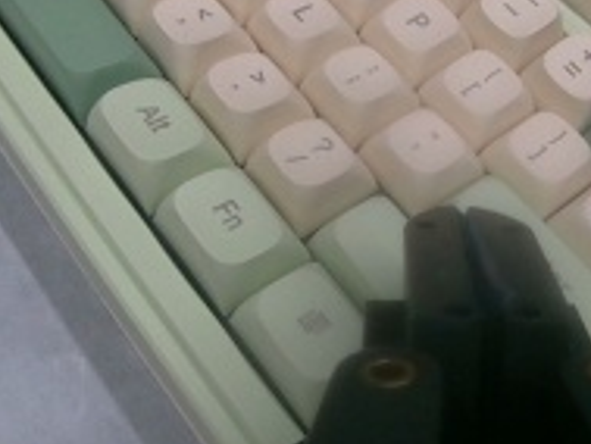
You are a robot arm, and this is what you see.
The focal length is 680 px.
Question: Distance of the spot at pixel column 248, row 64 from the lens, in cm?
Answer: 13.2 cm

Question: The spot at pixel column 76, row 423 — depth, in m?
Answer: 0.126 m

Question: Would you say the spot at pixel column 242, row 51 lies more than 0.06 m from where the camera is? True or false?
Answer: true

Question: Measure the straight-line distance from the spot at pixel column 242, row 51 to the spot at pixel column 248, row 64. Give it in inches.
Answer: 0.2 in

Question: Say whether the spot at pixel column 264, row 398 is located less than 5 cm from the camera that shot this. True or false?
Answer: false

